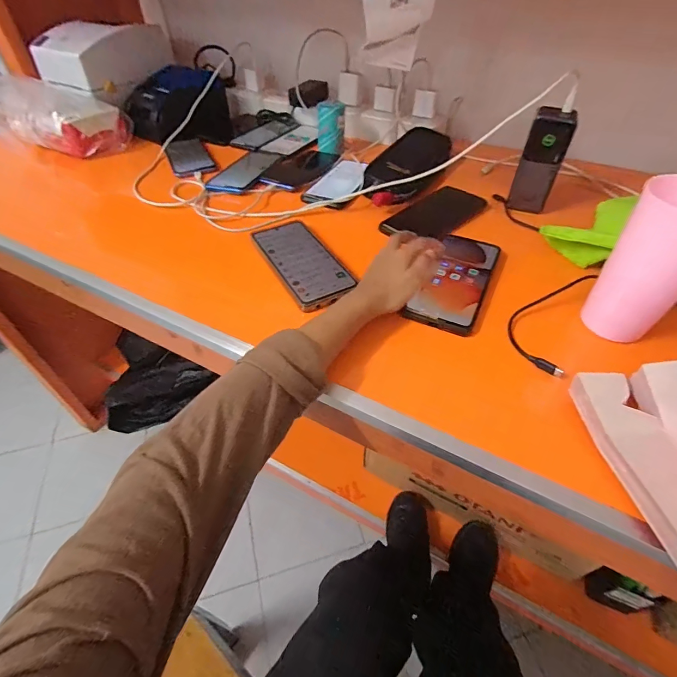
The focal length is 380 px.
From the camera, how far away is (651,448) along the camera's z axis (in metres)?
0.31

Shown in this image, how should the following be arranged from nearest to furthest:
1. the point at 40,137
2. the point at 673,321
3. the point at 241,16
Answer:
1. the point at 673,321
2. the point at 40,137
3. the point at 241,16

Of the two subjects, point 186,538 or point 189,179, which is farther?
point 189,179

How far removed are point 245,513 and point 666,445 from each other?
1.04 meters

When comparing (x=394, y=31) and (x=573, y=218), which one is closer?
(x=394, y=31)

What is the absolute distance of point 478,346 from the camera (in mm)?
390

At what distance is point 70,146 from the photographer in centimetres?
72.6

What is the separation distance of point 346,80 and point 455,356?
0.67m

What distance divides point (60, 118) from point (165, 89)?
21.3 centimetres

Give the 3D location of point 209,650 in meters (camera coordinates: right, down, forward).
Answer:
(-0.187, 0.450, 0.546)

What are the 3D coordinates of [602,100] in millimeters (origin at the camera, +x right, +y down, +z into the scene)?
(512, -462, 734)

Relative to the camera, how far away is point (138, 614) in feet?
0.65

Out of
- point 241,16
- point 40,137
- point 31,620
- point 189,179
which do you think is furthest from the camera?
point 241,16

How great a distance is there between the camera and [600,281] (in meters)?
0.38

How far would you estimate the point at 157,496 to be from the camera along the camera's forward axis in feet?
0.78

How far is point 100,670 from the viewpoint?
7.08 inches

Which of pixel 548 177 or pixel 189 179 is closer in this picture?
pixel 548 177

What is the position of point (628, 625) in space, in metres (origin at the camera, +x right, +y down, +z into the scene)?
(0.571, 0.564, 0.743)

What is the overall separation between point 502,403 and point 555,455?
2.36 inches

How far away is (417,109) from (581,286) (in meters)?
0.50

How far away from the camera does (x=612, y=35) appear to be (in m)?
0.68

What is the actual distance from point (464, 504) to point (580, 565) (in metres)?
0.25

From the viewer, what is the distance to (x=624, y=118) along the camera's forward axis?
73.3 centimetres
